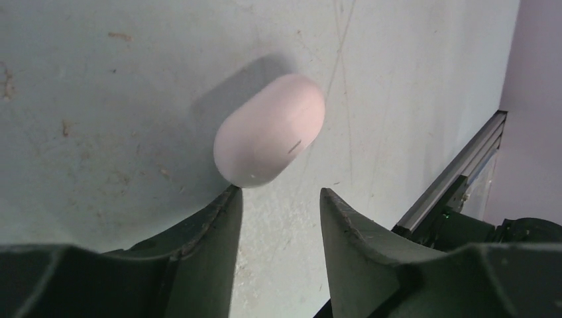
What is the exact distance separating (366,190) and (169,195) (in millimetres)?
176

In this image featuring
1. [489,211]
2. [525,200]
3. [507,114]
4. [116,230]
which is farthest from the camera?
[489,211]

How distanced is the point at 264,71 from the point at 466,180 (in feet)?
1.415

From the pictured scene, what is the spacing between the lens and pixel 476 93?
0.398m

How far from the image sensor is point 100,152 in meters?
0.105

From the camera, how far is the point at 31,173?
93 millimetres

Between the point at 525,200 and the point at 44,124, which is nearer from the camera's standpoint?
the point at 44,124

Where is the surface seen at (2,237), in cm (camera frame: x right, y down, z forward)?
(-9.2, 2.5, 9.2)

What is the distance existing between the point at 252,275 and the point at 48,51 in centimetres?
15.1

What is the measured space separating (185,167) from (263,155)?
3.7cm

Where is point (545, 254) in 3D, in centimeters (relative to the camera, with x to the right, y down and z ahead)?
(3.2, 1.1, 3.4)

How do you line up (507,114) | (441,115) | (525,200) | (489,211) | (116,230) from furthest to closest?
(489,211) > (525,200) > (507,114) > (441,115) > (116,230)

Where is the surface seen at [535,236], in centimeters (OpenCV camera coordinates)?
(28.1, 8.6, 31.5)

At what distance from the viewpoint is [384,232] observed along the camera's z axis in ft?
0.292

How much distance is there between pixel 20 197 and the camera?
0.305ft

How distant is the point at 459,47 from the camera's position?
1.025 feet

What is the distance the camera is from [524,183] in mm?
578

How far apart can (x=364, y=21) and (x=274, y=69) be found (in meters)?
0.084

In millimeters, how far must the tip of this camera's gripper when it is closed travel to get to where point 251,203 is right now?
22

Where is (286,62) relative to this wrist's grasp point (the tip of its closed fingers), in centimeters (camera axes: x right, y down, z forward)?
(0.4, -7.0, 0.4)

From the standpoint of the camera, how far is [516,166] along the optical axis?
1.883 feet

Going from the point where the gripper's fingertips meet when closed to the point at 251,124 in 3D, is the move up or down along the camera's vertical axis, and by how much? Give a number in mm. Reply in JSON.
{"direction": "up", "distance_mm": 33}

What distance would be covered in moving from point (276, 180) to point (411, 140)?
0.597 ft

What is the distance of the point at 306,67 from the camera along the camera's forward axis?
16.5cm

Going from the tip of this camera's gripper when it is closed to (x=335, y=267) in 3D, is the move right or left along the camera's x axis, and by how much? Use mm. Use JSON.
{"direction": "right", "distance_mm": 22}

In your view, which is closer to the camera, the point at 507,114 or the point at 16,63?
the point at 16,63
